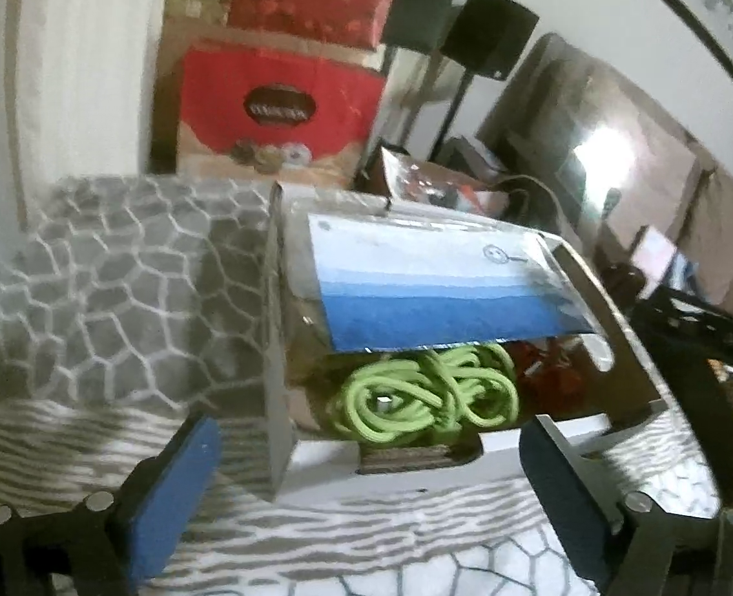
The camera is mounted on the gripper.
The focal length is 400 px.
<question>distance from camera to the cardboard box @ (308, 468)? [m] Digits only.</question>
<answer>0.133</answer>
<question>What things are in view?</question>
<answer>An open box holding a blue-and-white packet and a coiled green cord, a patterned cloth, a red box, black panels on stands and two gripper fingers.</answer>
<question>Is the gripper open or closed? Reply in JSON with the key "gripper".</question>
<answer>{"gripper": "open"}</answer>
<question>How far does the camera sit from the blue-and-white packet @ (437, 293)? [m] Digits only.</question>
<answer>0.215</answer>
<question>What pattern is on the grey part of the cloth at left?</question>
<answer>White, web-like lines forming irregular cells</answer>
